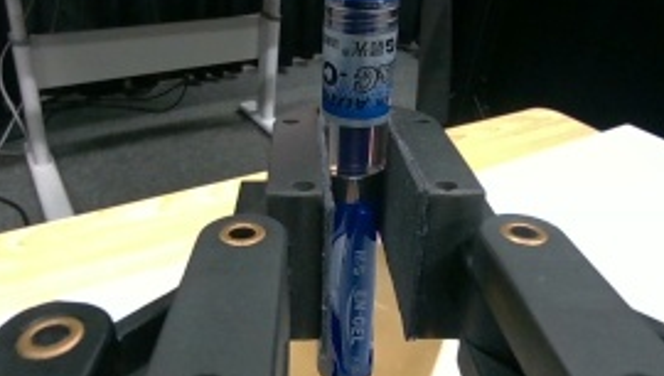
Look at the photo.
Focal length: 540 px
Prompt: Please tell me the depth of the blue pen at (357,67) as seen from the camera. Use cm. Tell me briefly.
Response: 7.8 cm.

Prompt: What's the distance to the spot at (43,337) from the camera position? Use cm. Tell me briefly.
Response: It's roughly 5.7 cm from the lens.

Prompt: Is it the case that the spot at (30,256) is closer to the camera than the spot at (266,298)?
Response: no

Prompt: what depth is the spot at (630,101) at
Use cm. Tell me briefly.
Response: The depth is 114.2 cm.

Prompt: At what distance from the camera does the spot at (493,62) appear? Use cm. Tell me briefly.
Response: Around 145.5 cm.

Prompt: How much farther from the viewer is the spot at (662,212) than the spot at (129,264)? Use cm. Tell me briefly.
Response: Looks like 9.5 cm.

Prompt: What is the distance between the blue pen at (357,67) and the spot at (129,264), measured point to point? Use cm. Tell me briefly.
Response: The distance is about 29.3 cm.

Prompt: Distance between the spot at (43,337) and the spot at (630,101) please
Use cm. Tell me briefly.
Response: approx 128.5 cm

